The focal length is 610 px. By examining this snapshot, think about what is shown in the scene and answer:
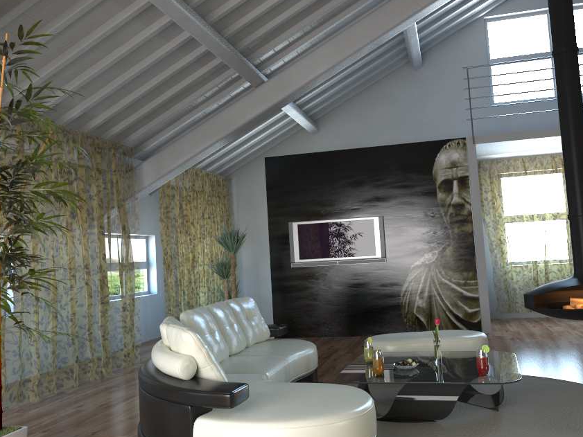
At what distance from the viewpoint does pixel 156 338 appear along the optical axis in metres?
9.58

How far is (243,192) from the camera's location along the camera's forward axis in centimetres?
1076

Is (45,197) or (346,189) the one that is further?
(346,189)

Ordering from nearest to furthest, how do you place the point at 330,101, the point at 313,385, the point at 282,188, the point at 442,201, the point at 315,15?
the point at 313,385 → the point at 315,15 → the point at 442,201 → the point at 282,188 → the point at 330,101

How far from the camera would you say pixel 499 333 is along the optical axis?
800 centimetres

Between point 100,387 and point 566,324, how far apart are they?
20.3ft

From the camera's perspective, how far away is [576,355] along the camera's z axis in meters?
6.17

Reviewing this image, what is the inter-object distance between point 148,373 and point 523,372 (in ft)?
11.5

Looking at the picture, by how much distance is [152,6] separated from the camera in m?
5.29

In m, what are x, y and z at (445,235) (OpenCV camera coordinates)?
(2.06, 0.23, 8.25)

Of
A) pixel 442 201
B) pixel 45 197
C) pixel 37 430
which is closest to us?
pixel 45 197

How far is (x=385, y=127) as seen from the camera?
1019 centimetres

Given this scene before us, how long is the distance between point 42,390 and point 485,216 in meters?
10.3

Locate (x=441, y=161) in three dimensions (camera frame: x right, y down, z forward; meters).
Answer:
(2.03, -0.77, 8.31)

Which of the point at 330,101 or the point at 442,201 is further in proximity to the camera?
the point at 330,101

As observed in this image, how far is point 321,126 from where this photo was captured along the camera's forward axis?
1046cm

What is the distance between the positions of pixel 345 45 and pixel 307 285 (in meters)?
3.39

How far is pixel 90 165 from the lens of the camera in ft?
34.6

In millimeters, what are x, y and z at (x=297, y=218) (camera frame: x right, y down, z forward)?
(79, -1, 8773)

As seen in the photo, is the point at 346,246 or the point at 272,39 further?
the point at 346,246

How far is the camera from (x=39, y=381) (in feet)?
28.0

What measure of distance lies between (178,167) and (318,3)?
8.43 ft

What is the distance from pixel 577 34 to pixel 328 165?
4629mm
